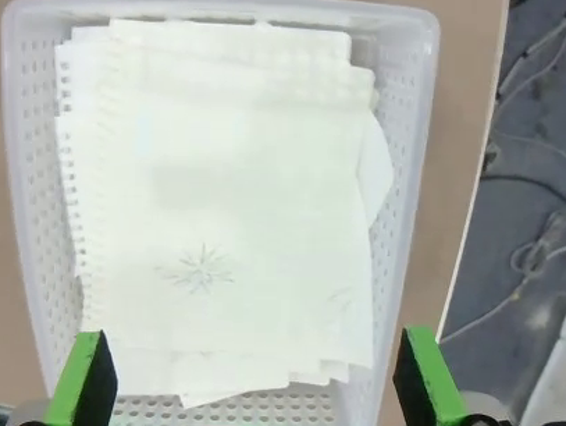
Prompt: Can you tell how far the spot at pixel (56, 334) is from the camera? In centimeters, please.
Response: The depth is 28.9 centimeters.

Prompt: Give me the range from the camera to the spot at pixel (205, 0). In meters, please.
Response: Approximately 0.218 meters.

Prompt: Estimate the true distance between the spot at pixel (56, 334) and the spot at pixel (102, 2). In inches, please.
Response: I get 7.8 inches.

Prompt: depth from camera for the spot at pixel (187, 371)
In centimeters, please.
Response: Somewhere near 34.4 centimeters.

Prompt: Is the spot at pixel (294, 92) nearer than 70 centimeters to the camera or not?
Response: yep

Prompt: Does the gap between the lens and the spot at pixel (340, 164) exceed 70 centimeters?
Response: nope

